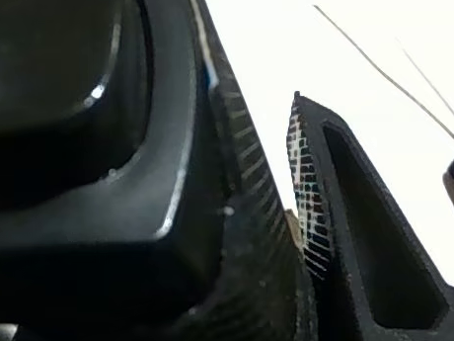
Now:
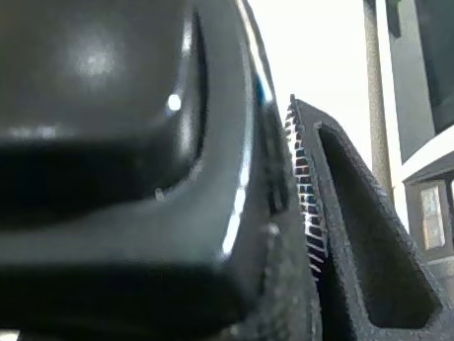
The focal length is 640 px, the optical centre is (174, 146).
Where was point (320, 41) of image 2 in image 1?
out of view
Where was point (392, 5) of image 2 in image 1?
out of view
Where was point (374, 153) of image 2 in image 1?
out of view
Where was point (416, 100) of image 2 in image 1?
out of view
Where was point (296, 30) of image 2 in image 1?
out of view
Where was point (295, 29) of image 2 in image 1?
out of view
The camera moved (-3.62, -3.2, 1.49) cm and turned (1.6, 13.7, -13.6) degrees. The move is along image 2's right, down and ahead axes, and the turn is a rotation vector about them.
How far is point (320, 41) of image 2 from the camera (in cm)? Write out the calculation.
In image 1: out of view, so can't triangulate
Estimated depth ≈ 71.5 cm
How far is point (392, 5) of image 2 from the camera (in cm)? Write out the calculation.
In image 1: out of view, so can't triangulate
Estimated depth ≈ 79.4 cm
